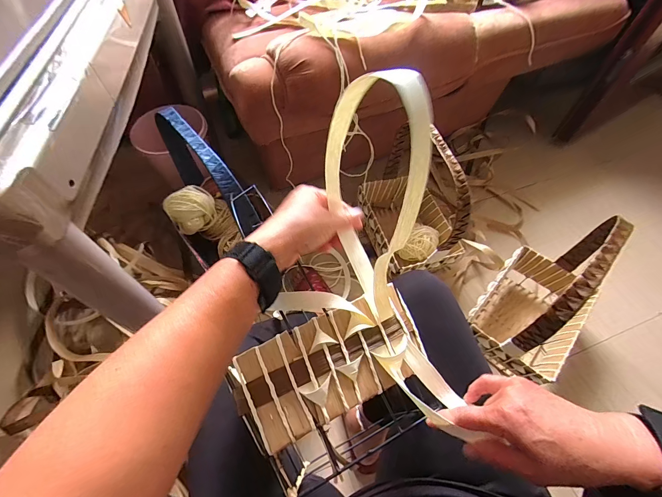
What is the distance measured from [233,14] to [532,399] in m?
1.23

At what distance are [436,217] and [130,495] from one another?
3.381 ft

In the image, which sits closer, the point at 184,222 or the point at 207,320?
the point at 207,320

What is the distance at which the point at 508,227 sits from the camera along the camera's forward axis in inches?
46.59

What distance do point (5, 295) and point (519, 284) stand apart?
1.66m

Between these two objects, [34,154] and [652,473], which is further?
[34,154]

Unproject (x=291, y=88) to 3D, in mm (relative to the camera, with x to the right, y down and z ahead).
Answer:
(-104, -421, 831)

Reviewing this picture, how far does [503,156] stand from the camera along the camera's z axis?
1383 mm

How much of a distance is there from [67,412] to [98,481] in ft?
0.14

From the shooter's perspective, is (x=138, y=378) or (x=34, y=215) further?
(x=34, y=215)

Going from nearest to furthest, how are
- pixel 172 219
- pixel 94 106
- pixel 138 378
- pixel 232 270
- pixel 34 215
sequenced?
pixel 138 378 < pixel 232 270 < pixel 34 215 < pixel 94 106 < pixel 172 219

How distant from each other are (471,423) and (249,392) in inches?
8.59

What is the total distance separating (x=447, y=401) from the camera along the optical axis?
0.35m

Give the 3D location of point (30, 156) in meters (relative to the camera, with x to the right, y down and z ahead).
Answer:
(-0.307, -0.094, 0.322)

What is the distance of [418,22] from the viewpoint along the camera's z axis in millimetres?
873

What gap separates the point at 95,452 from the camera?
0.554 ft

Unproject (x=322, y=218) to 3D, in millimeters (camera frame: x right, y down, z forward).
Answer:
(-8, -31, 319)

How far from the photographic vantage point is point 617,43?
1.23 m

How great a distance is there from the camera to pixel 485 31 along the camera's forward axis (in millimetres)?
1037

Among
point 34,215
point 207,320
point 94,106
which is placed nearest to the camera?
point 207,320

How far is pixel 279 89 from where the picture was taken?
0.83 metres

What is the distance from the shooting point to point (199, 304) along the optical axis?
23.5 cm

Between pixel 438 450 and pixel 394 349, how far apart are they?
187mm
